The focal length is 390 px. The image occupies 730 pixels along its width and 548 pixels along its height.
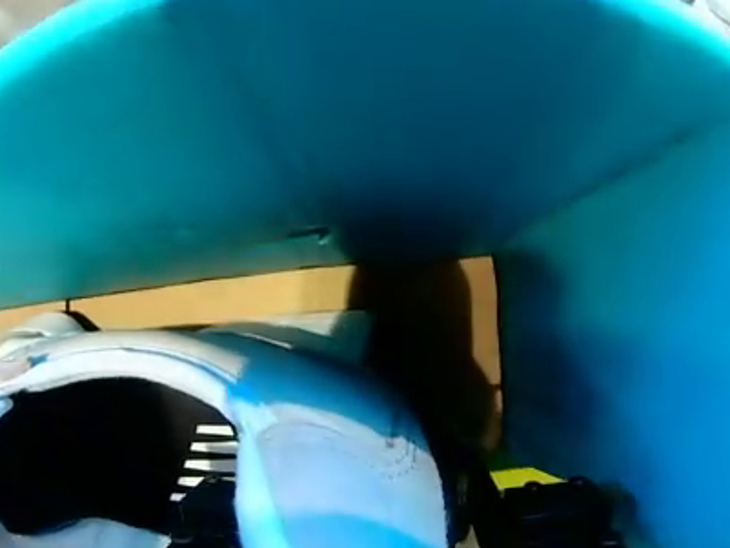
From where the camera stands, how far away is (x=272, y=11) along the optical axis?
0.03 m

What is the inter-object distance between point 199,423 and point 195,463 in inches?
0.58

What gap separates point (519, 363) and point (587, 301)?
0.05m

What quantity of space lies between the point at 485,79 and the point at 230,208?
59 millimetres

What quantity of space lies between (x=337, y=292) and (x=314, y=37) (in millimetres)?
126

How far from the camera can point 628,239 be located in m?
0.07

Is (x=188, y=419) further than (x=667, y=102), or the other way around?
(x=188, y=419)

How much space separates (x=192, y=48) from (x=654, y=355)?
89 mm

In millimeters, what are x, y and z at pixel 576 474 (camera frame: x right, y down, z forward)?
(60, 57, 87)

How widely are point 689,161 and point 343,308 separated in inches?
5.12

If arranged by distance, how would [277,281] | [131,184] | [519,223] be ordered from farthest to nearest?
[277,281], [519,223], [131,184]

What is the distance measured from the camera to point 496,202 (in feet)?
0.29

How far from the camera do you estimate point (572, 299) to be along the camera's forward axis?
9.3 cm

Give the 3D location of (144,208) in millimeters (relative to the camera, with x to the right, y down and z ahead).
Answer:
(-47, -15, 72)

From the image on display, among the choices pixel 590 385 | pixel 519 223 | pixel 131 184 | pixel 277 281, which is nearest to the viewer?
pixel 131 184

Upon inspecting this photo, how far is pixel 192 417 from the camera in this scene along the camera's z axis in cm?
10.7

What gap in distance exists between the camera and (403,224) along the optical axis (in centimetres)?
10.3

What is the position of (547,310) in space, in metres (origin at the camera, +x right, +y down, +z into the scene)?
(0.056, 0.011, 0.109)

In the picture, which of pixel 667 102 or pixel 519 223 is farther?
pixel 519 223

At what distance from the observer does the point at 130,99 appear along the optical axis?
3.7 cm

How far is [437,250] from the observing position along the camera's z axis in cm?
13.5

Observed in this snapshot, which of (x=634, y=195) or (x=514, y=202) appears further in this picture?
(x=514, y=202)

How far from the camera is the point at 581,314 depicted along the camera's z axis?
0.291ft
